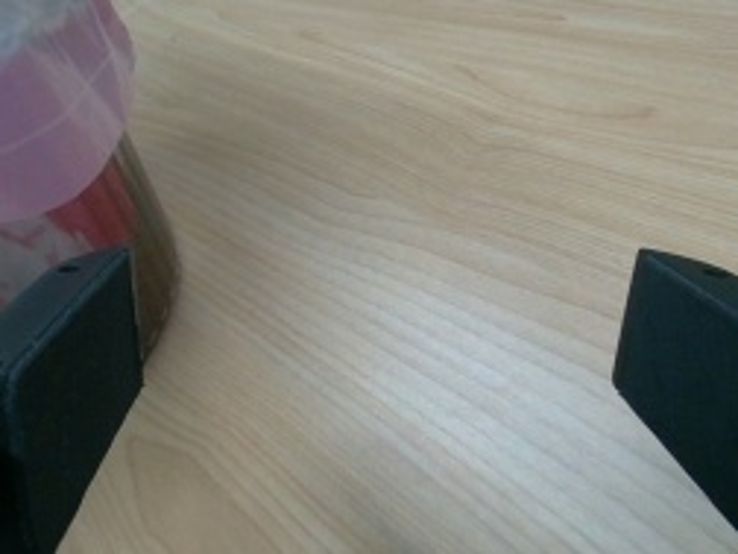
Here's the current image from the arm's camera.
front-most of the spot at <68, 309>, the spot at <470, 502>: spot at <68, 309>
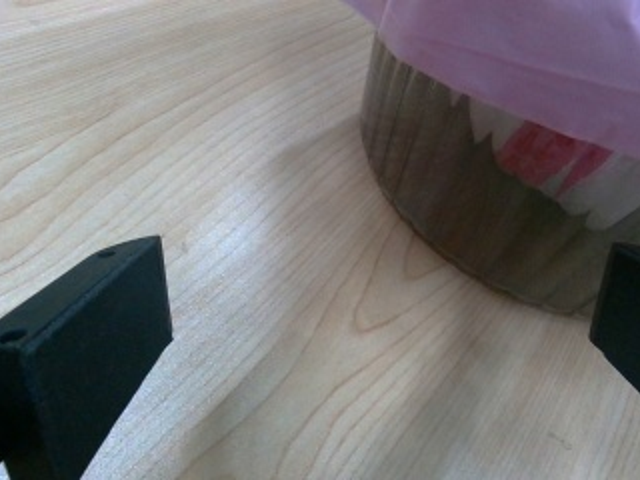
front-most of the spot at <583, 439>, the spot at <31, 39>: spot at <583, 439>
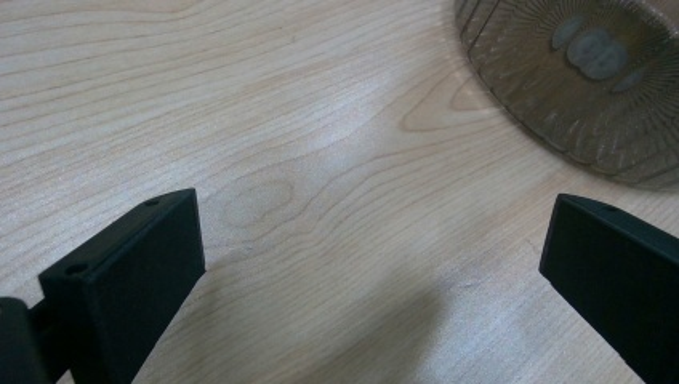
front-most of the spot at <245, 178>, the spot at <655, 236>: spot at <655, 236>
